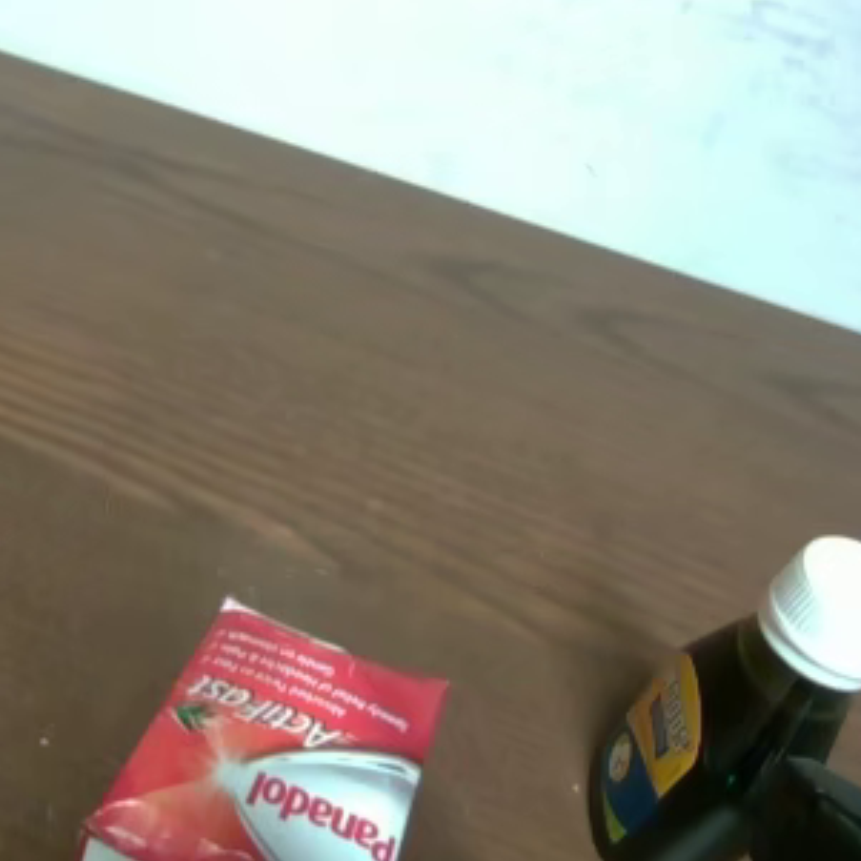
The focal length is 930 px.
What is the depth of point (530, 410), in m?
0.43
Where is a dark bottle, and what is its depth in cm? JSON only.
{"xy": [739, 710], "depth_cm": 22.4}
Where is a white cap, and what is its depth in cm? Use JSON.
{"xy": [848, 616], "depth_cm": 20.3}
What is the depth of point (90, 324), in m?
0.41
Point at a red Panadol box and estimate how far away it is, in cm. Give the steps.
Location: (244, 836)
Edges: (135, 750), (400, 850)
Apparent size = √((400 - 135)² + (850 - 750)²) = 283 px
Physical size ≈ 6.8 cm
Distance from the camera = focal length × physical size / apparent size = 930 × 6.8 / 283 = 22.3 cm
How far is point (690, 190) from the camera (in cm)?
55.6
